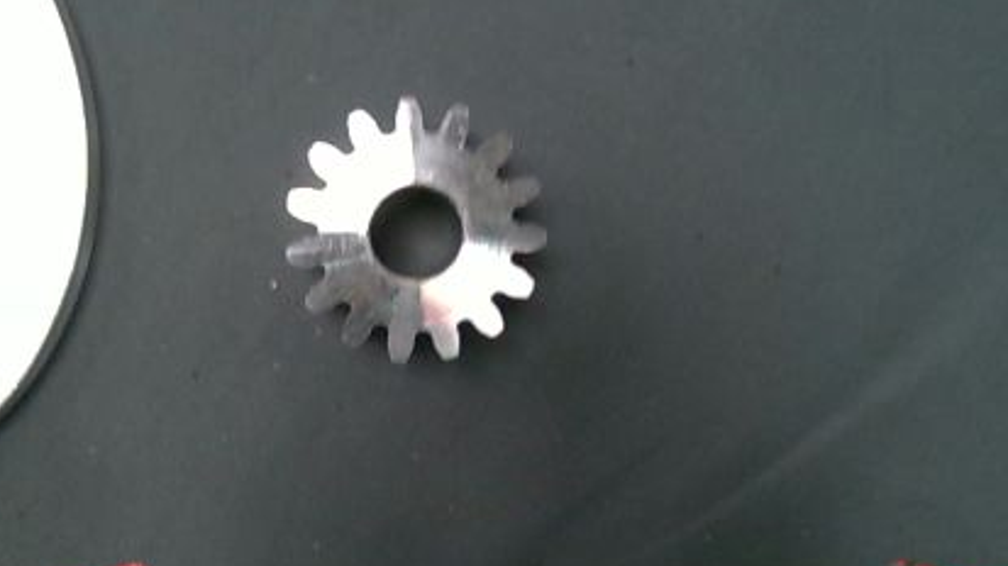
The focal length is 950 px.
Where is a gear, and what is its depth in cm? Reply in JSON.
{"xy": [411, 157], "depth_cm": 14.7}
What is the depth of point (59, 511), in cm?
17.6
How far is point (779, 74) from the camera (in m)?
0.173
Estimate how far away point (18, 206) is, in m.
0.163
